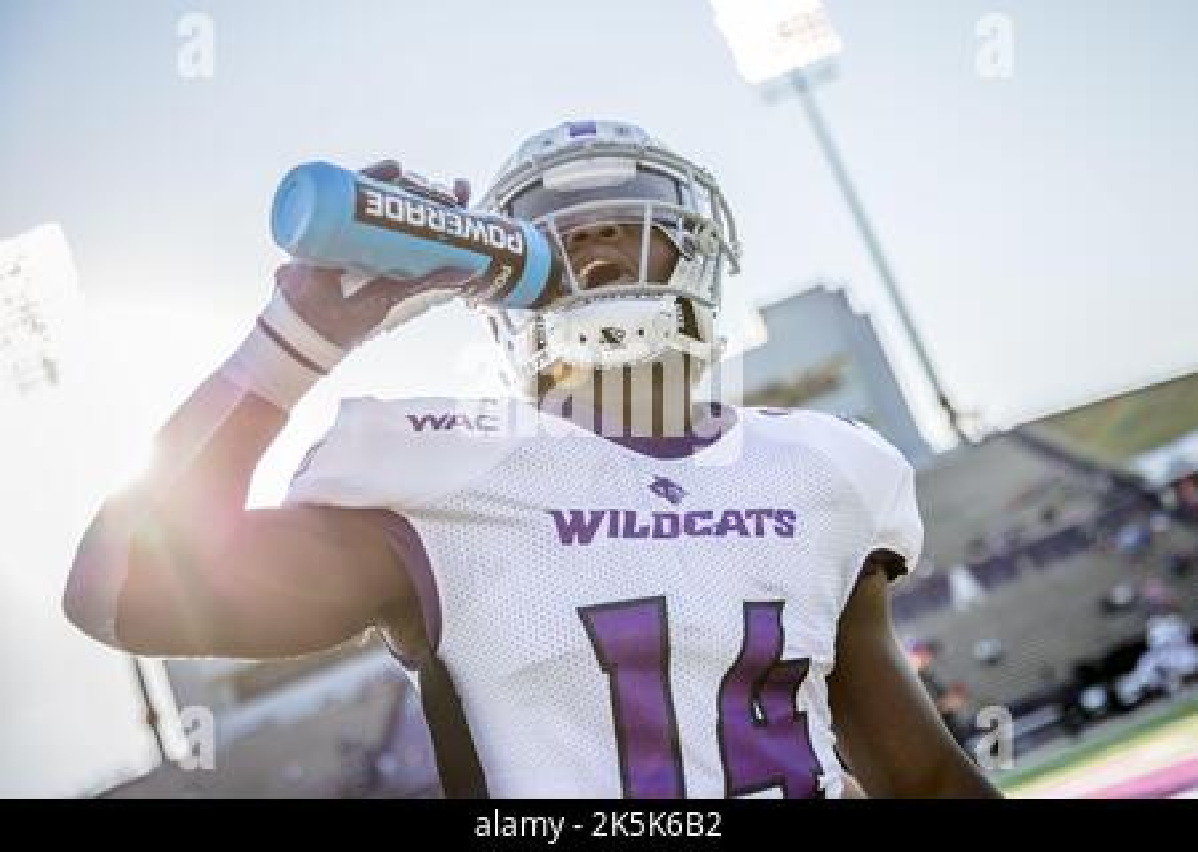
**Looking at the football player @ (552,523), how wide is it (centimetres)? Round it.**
62 centimetres

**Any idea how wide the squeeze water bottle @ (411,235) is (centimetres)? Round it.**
7 centimetres

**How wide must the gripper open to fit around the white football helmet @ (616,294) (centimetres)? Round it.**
26 centimetres

